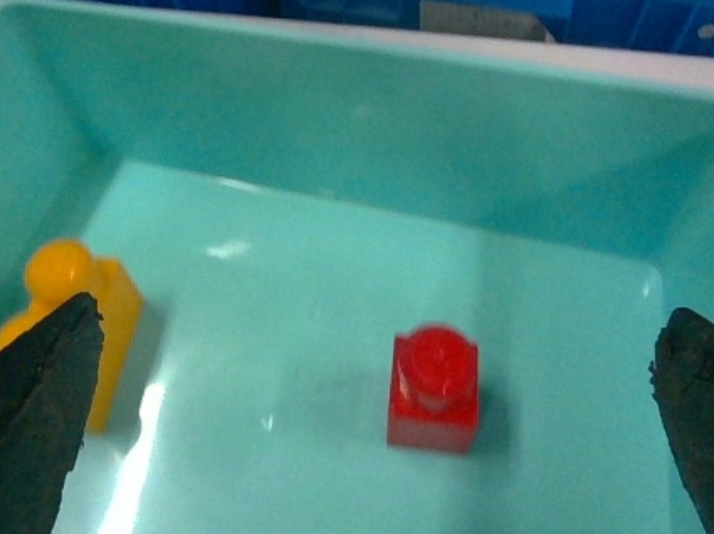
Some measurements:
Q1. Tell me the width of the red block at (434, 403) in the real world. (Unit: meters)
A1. About 0.03 meters.

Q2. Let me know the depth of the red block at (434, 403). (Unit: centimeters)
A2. About 22 centimeters.

